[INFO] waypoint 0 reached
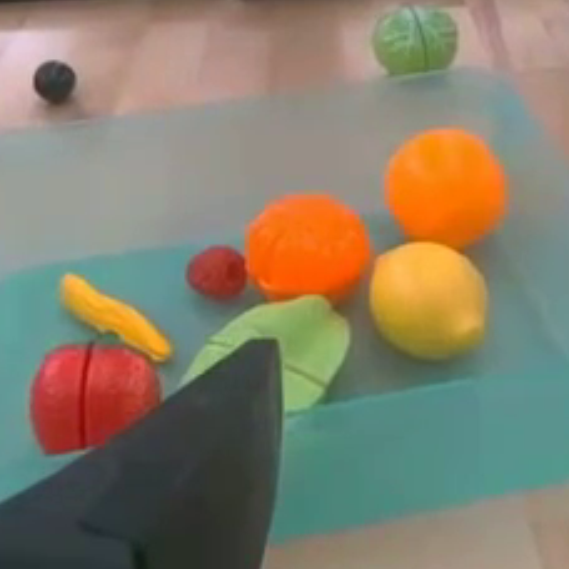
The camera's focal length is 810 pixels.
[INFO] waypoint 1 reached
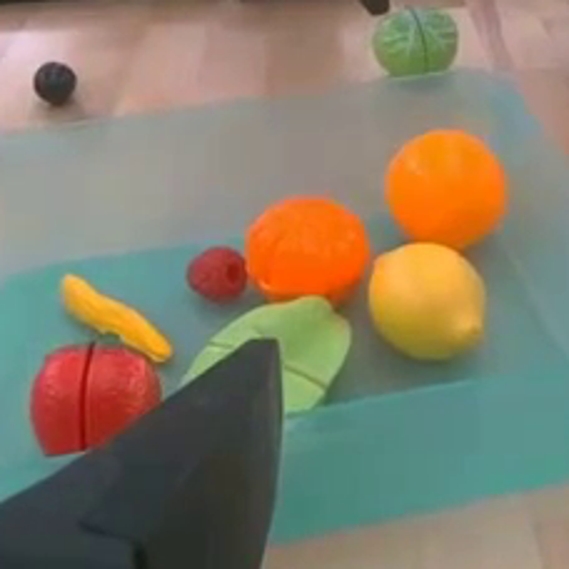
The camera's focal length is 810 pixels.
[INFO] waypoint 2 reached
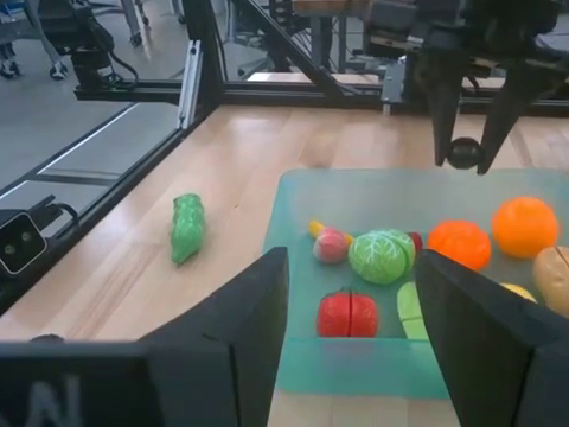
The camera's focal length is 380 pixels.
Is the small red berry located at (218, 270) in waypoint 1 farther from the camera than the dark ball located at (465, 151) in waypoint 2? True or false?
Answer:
True
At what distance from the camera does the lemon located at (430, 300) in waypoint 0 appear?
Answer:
Approx. 297 millimetres
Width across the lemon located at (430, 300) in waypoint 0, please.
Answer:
Approx. 43 millimetres
